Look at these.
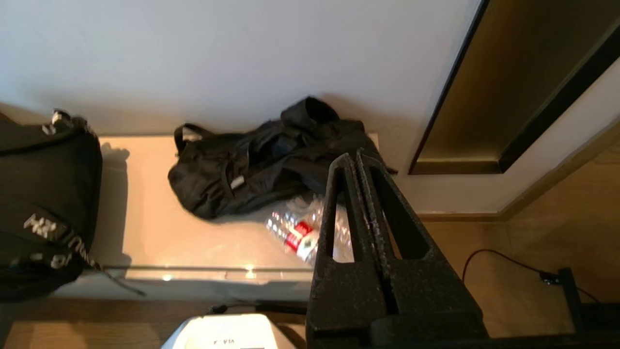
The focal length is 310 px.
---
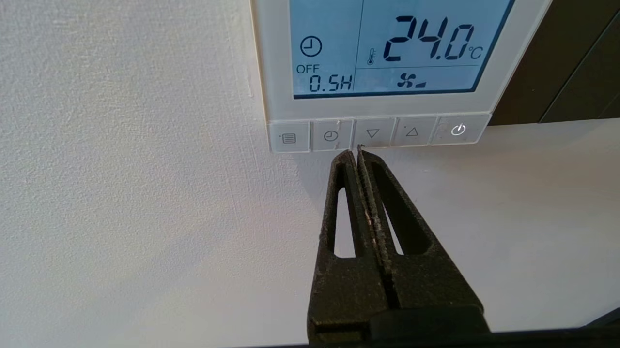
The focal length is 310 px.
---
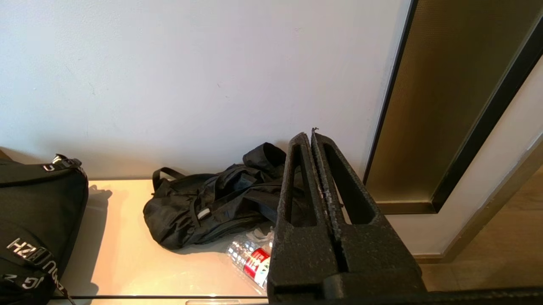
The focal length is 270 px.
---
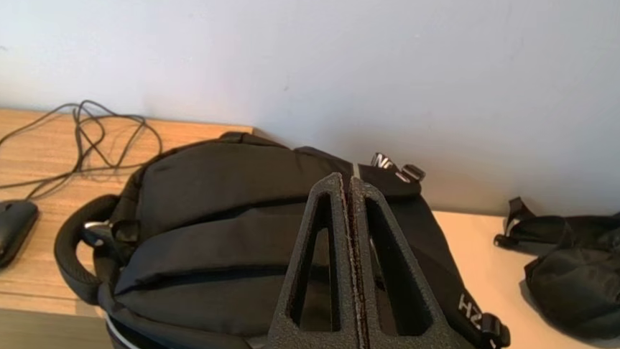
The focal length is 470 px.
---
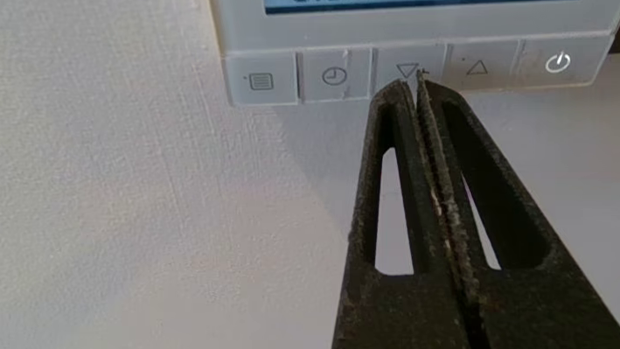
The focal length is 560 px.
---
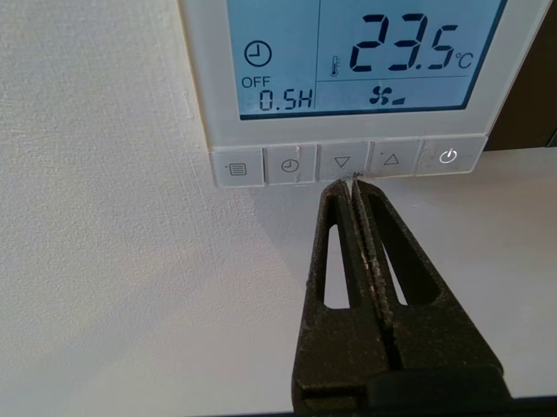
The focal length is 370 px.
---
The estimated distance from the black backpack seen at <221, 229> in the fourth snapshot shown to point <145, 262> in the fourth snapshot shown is 8.1 centimeters.
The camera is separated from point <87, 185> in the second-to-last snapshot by 16.6 centimeters.
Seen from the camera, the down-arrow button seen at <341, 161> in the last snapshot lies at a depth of 11.0 centimeters.
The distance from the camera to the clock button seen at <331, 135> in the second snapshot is 11.5 centimeters.
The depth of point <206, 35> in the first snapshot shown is 54.4 centimeters.
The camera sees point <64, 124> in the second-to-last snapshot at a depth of 14.7 centimeters.
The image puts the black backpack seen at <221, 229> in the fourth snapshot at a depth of 46.9 centimeters.
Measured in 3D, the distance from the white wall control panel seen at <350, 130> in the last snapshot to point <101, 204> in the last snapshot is 9.5 centimeters.
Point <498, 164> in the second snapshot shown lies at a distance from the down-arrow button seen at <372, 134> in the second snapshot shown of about 8.9 centimeters.
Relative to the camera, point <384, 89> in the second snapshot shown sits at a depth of 10.2 centimeters.
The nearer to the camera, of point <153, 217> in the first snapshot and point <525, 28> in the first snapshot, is point <525, 28> in the first snapshot.
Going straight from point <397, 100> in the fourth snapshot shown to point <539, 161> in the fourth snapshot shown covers 26.4 centimeters.
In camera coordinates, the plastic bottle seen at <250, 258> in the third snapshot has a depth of 59.1 centimeters.
